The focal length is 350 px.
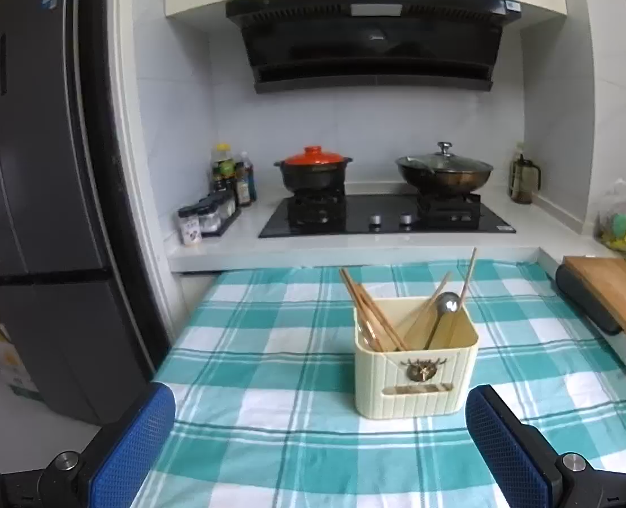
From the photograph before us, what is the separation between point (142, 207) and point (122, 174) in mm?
101

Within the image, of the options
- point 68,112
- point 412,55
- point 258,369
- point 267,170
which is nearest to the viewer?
point 258,369

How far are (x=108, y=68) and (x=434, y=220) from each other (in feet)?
3.244

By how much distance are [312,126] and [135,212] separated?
30.33 inches

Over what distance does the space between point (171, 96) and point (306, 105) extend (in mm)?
533

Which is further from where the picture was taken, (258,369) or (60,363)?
(60,363)

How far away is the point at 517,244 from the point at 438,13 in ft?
2.472

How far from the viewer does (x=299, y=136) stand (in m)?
1.317

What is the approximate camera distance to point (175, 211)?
0.980 m

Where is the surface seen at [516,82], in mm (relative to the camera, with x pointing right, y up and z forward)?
(810, 718, 1118)

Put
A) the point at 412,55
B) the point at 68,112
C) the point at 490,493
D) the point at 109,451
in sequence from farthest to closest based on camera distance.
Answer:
the point at 412,55, the point at 68,112, the point at 490,493, the point at 109,451

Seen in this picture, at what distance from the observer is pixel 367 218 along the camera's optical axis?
105.8 centimetres

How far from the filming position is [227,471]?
0.371 meters

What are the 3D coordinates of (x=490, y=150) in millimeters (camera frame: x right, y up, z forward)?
(714, 436, 1247)

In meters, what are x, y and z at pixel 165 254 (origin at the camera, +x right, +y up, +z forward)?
(-0.405, 0.004, 0.899)

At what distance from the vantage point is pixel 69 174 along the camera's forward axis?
77.9 centimetres

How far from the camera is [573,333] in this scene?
0.543m

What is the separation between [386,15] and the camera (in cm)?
91.6

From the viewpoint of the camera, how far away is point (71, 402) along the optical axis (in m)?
1.192

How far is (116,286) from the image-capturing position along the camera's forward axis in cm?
89.9

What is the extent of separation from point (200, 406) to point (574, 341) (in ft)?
2.253

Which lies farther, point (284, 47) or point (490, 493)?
point (284, 47)

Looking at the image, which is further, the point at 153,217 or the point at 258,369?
the point at 153,217
